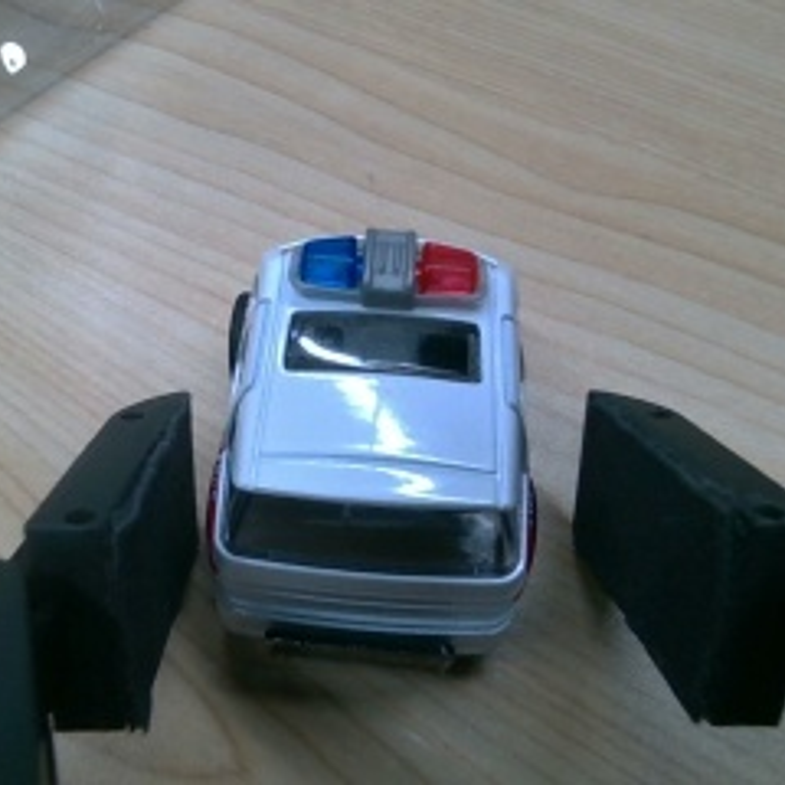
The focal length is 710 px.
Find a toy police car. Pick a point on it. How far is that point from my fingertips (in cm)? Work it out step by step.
Where the fingertips would meet: pixel (381, 447), depth: about 11.2 cm
Toy police car: pixel (371, 488), depth: about 7.5 cm
Ahead = object depth - fingertip depth = 7.5 - 11.2 = -3.7 cm
Right of the fingertips: about -0.4 cm
Down from the fingertips: about 0.2 cm
Distance = sqrt(ahead^2 + right^2 + down^2) = sqrt((-3.7)^2 + (-0.4)^2 + 0.2^2) = 3.7 cm
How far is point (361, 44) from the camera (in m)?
0.170
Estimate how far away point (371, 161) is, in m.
0.149
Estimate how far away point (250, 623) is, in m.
0.092
